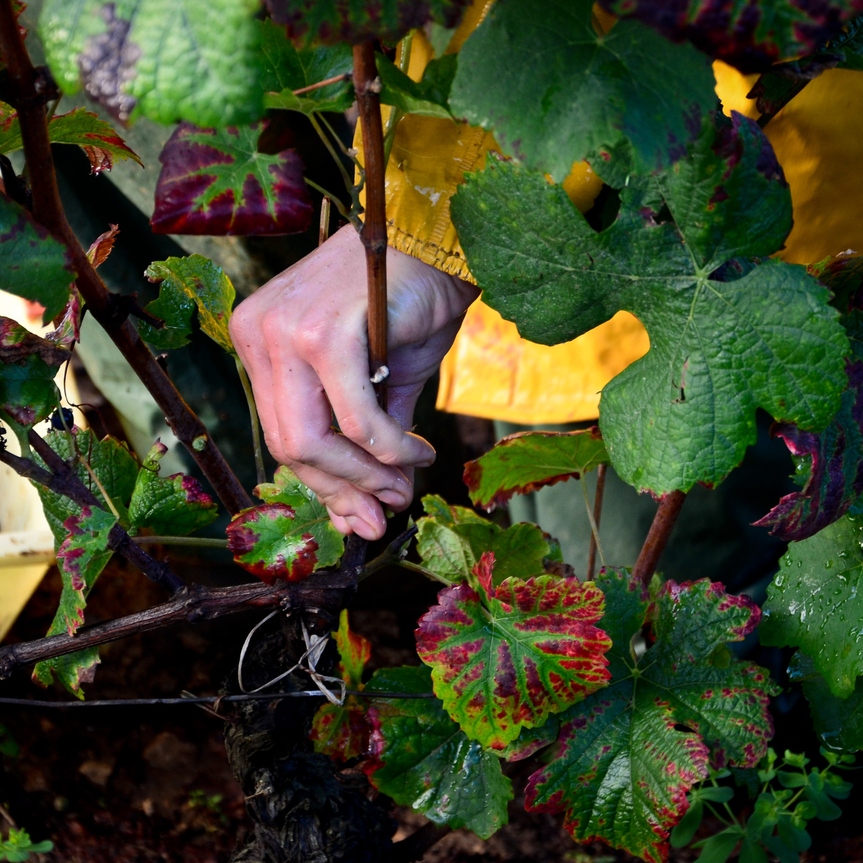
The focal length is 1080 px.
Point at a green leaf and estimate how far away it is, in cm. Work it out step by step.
Location: (672, 298)
Endpoints: (473, 173), (833, 414)
Size in the image = sqrt((833 - 473)^2 + (414 - 173)^2) = 433 px
Physical size: about 12.5 cm
Distance = focal length * physical size / size in the image = 1080 * 12.5 / 433 = 31.2 cm
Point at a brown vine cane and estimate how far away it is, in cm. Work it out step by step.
Location: (373, 214)
Endpoints: (368, 41), (381, 407)
Size in the image = sqrt((381 - 368)^2 + (407 - 41)^2) = 366 px
Physical size: about 10.5 cm
Distance = focal length * physical size / size in the image = 1080 * 10.5 / 366 = 31.0 cm
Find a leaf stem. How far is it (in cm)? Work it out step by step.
Location: (253, 419)
Endpoints: (239, 356), (264, 482)
Size in the image = sqrt((264 - 239)^2 + (482 - 356)^2) = 128 px
Physical size: about 5.6 cm
Distance = focal length * physical size / size in the image = 1080 * 5.6 / 128 = 47.2 cm
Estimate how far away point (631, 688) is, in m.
0.430
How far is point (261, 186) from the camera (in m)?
0.299
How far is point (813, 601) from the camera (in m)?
0.409
